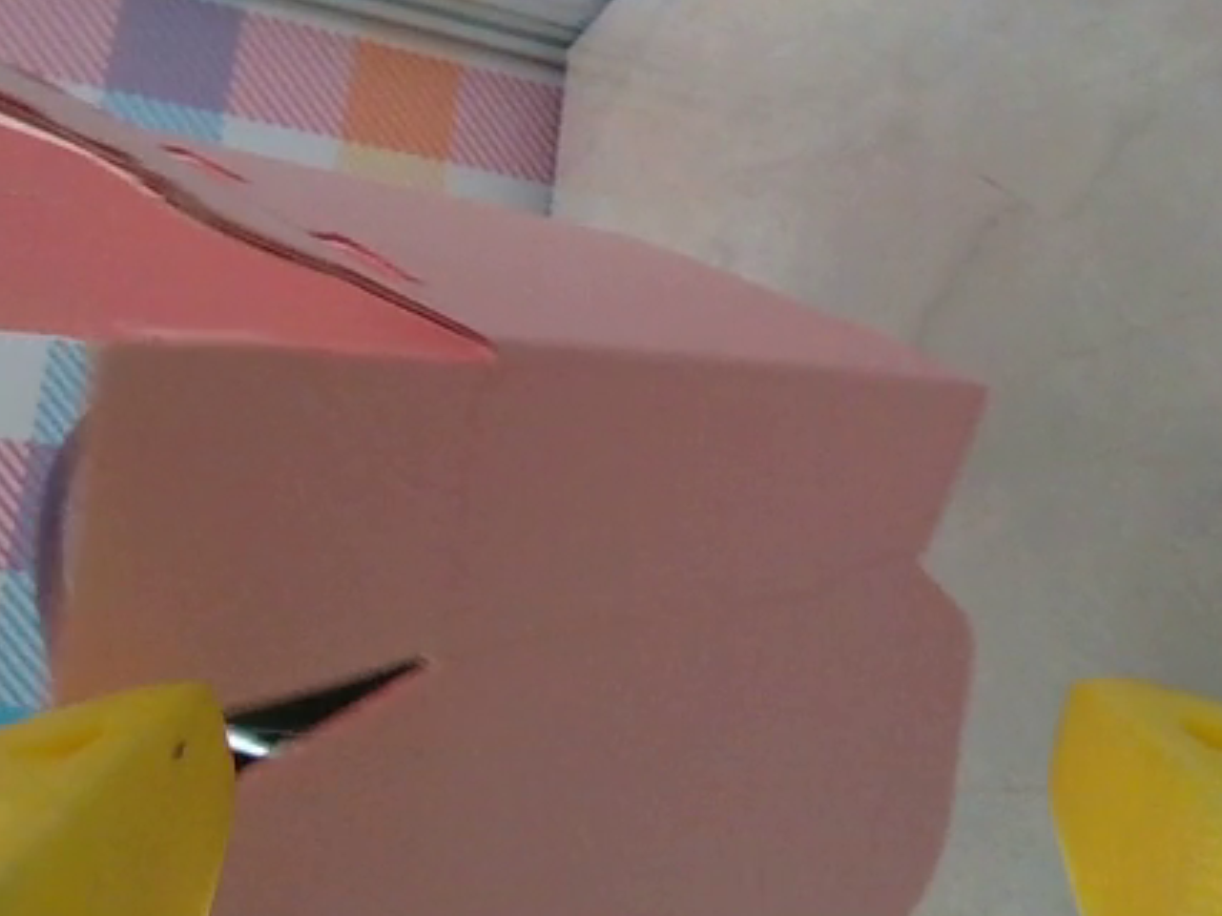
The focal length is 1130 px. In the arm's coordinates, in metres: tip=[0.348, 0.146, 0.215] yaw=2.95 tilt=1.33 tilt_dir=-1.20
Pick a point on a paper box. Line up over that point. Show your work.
Paper box: pixel (542, 468)
Going straight down, the gripper lands: right of the picture
Offset right in the picture ≈ -0.035 m
Offset up in the picture ≈ 0.037 m
Picture right, in the arm's axes = (cos(yaw), sin(yaw)) = (cos(2.95), sin(2.95)) = (-0.982, 0.190)
Picture up, in the arm's axes = (-sin(yaw), cos(yaw)) = (-0.190, -0.982)
Move = offset right × picture right + offset up × picture up = -0.035 × (-0.982, 0.190) + 0.037 × (-0.190, -0.982) = (0.027, -0.043) m
Goal = tip + move = (0.348, 0.146) + (0.027, -0.043) = (0.375, 0.103) m
Distance to move = √(0.027² + (-0.043)²) = 0.051 m
Lined up to begin with (within 0.02 m)? 0.051 ≥ 0.02, so no
